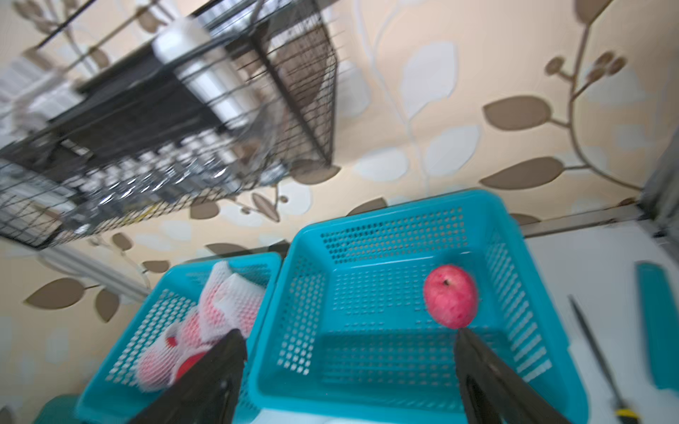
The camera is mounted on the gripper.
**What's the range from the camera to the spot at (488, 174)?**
The spot at (488, 174) sits about 35.3 cm away.

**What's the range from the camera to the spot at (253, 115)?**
The spot at (253, 115) sits about 14.8 cm away.

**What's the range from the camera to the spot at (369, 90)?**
The spot at (369, 90) sits about 29.3 cm away.

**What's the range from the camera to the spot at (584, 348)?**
The spot at (584, 348) sits about 27.5 cm away.

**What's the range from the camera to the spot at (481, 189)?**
The spot at (481, 189) sits about 37.2 cm away.

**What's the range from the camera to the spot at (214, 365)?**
The spot at (214, 365) sits about 7.7 cm away.

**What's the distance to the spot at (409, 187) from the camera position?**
It's about 38.3 cm away.

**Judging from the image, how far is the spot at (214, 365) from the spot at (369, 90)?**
29.2 cm or so.

